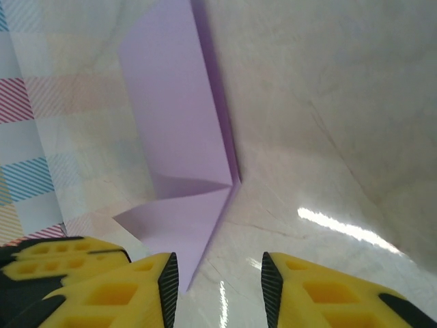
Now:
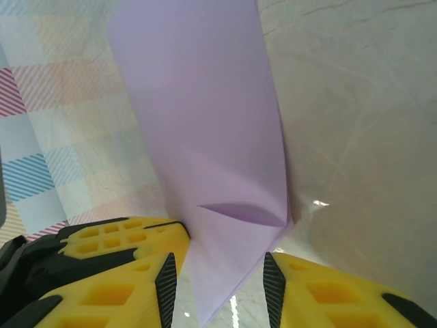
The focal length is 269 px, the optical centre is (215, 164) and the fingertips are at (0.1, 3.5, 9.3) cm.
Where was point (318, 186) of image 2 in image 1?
[252, 154]
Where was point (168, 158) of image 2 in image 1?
[159, 153]
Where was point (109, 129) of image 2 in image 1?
[114, 136]
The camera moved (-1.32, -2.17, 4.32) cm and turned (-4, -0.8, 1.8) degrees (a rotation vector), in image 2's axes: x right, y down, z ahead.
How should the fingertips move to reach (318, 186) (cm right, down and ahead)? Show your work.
Same point in image 1: (252, 154)
Lens distortion: small
Without the rotation = (252, 154) rotated by (4, 0.8, -1.8) degrees = (255, 134)
Disparity in x = 255 - 318 = -63 px
Pixels from centre = 255 - 215 = 40 px
Depth = (focal length * move right - pixels from centre * move ahead) / disparity = (269 * (-1.32) - 40 * 4.32) / (-63) = (-355.08 - 172.8) / (-63) = -527.88 / (-63) = 8.4 cm
Right of the camera = (x - centre x) * depth / focal length = (318 - 215) * 8.4 / 269 = 3.2 cm
Down from the camera = (y - centre y) * depth / focal length = (186 - 164) * 8.4 / 269 = 0.7 cm
From the fingertips = (right, down, depth) - fingertips = (3.2, 0.7, 8.4) - (0.1, 3.5, 9.3) = (3.1, -2.8, -0.9) cm
Between the fingers? no
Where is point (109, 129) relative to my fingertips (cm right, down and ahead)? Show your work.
Same point in image 1: (114, 136)
Lens distortion: small
Without the rotation = (114, 136) rotated by (4, 0.8, -1.8) degrees = (116, 120)
Disparity in y = 120 - 129 = -9 px, too small to triangulate
Estimated depth ≈ 20.4 cm
Right of the camera = (x - centre x) * depth / focal length = (109 - 215) * 20.4 / 269 = -8.0 cm
Down from the camera = (y - centre y) * depth / focal length = (129 - 164) * 20.4 / 269 = -2.7 cm
From the fingertips = (right, down, depth) - fingertips = (-8.0, -2.7, 20.4) - (0.1, 3.5, 9.3) = (-8.1, -6.2, 11.1) cm
Between the fingers? no
